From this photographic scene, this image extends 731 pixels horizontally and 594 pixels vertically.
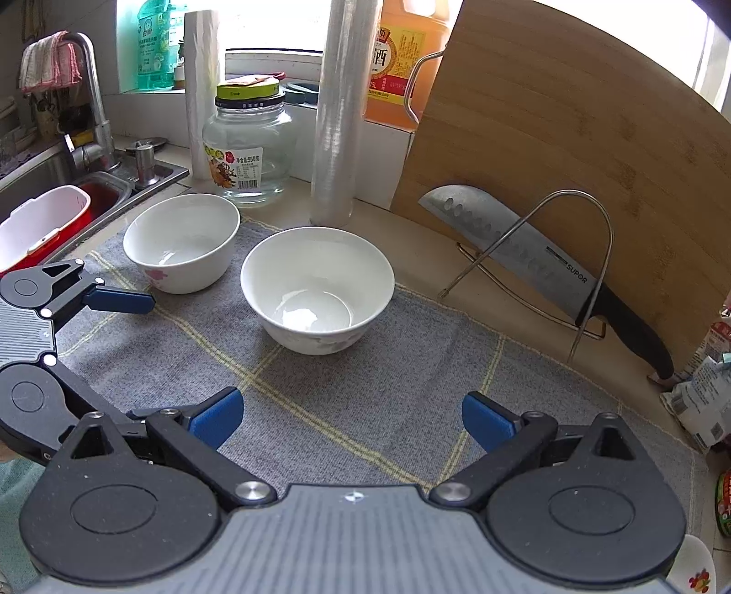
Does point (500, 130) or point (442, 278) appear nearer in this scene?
point (500, 130)

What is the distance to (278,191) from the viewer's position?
398 millimetres

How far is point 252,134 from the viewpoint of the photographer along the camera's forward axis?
1.050 ft

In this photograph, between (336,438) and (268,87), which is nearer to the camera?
(336,438)

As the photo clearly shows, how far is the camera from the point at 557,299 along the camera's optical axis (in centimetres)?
26.2

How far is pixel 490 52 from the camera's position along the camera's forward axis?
20.9 centimetres

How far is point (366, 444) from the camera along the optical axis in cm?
21.4

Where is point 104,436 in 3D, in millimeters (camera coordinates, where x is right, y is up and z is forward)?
(-65, -32, 67)

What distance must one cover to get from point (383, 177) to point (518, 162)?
0.183 metres

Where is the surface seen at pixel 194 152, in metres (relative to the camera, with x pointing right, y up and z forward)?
(-0.222, 0.224, 0.400)

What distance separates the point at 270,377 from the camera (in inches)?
9.41

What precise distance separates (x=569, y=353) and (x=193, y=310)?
0.351 meters

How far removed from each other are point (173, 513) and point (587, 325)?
13.02 inches

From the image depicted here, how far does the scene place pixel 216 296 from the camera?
0.906 feet

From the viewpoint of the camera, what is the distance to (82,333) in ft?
0.765

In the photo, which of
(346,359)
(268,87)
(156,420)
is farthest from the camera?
(268,87)

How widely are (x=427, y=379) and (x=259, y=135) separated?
0.979ft

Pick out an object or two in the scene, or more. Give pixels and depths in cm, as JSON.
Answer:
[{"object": "plain bowl", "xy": [318, 302], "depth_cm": 28.3}]
